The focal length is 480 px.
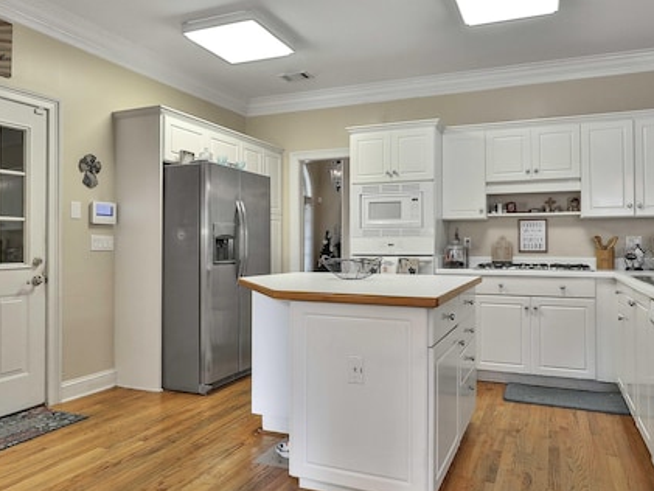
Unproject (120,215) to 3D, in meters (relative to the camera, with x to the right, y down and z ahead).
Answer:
(-1.65, -0.24, 3.97)

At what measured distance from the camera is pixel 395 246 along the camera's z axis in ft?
14.4

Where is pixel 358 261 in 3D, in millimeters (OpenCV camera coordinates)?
(201, 104, 2988)

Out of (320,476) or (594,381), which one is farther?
(594,381)

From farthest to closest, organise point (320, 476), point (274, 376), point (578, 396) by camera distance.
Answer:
point (578, 396) → point (274, 376) → point (320, 476)

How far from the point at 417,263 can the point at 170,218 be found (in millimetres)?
2119

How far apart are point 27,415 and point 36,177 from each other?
158cm

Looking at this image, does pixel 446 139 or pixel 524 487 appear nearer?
pixel 524 487

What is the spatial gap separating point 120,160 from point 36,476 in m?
2.41

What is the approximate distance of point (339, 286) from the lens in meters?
2.23

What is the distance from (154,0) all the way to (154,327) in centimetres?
233

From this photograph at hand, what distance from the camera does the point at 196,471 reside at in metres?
2.38

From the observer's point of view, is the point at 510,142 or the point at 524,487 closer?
the point at 524,487

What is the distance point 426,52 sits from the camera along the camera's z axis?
13.1 feet

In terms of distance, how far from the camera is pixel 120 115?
3935 millimetres

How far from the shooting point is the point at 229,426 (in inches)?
117

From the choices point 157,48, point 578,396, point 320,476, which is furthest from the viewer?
point 157,48

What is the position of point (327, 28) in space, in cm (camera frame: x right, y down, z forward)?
(1, -162, 362)

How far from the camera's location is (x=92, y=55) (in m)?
3.78

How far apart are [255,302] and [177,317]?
1.29m

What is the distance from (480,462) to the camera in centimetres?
240

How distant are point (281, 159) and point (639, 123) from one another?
3415mm

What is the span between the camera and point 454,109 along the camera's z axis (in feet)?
15.0
